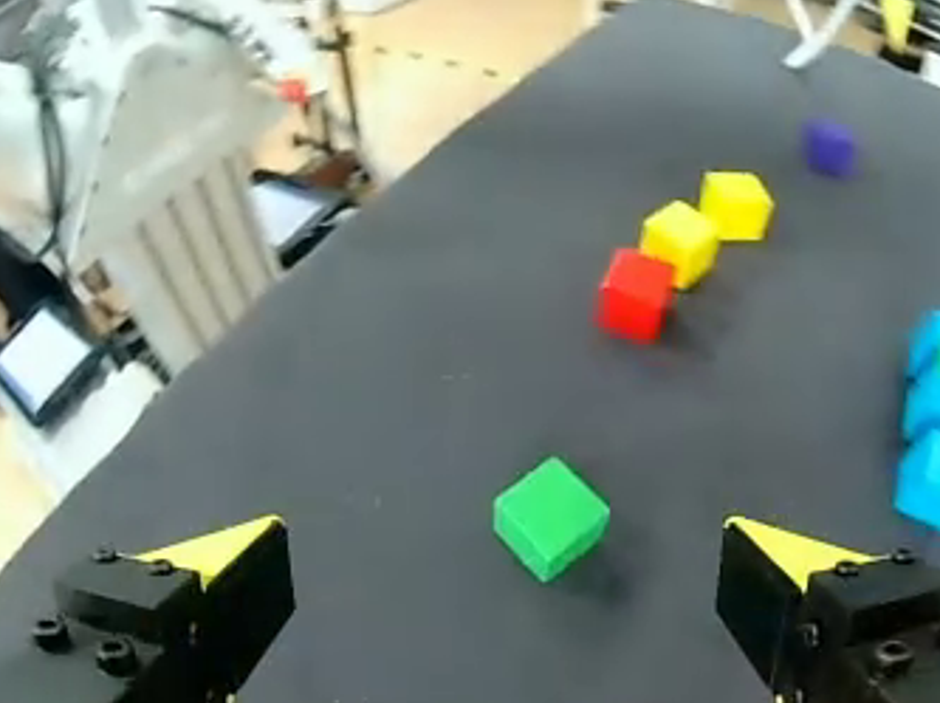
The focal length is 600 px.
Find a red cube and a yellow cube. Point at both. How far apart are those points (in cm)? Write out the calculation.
Red cube: pixel (636, 283), depth ≈ 27.7 cm
Yellow cube: pixel (681, 238), depth ≈ 30.1 cm
Gap across the image ≈ 3.8 cm
Depth gap = 30.1 − 27.7 = 2.4 cm
Straight-line distance = √(gap across the image² + depth gap²) = √(3.8² + 2.4²) = 4.5 cm
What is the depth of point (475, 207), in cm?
36.2
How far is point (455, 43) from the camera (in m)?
2.324
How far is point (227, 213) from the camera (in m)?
0.582
